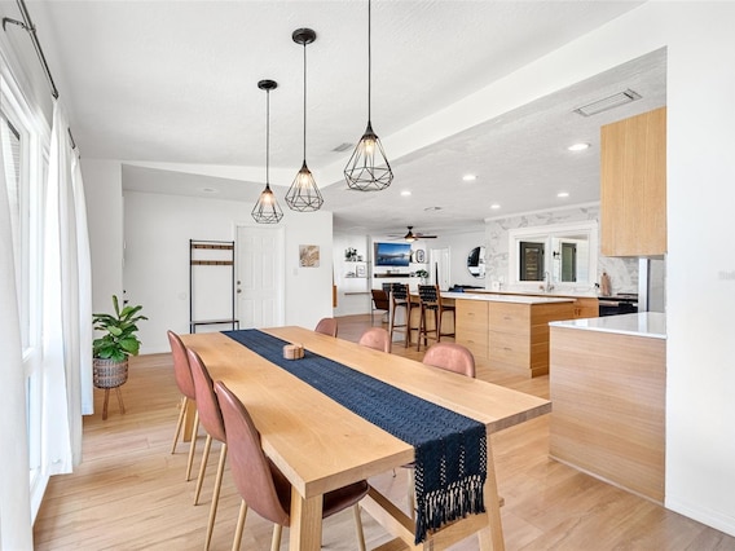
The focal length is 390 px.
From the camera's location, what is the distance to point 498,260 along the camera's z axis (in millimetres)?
8311

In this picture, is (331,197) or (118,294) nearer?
(118,294)

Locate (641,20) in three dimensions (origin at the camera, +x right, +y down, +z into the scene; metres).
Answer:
(1.42, -1.33, 2.09)

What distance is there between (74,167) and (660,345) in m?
4.04

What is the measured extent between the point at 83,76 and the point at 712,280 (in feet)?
12.4

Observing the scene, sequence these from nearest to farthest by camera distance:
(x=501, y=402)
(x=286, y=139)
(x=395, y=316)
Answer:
(x=501, y=402), (x=286, y=139), (x=395, y=316)

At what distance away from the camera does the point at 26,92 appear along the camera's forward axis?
1.98m

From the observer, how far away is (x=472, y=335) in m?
5.33

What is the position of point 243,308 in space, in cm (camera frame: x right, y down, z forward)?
(-203, 54, 627)

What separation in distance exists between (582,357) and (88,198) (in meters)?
4.91

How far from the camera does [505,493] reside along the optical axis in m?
2.22

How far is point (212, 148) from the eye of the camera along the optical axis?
406 centimetres

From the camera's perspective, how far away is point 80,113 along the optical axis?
10.0 ft

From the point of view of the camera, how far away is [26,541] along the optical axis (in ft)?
3.50

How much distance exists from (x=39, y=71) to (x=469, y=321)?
16.3 feet

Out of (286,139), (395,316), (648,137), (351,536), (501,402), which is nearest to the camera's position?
(501,402)

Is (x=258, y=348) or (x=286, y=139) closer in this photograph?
(x=258, y=348)

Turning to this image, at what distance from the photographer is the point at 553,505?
212cm

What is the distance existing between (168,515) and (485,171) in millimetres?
4270

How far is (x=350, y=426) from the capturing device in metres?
1.26

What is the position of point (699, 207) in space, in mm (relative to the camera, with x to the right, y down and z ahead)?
(1614, -331, 1973)

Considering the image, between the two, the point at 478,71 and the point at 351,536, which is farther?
the point at 478,71

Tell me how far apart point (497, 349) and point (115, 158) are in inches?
197
